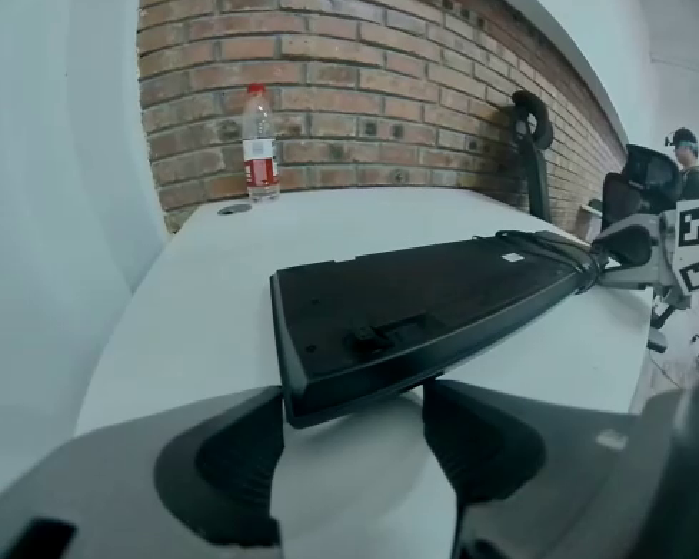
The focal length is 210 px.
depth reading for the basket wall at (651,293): No basket wall in this image.
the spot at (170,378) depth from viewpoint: 11 cm.
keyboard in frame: Yes.
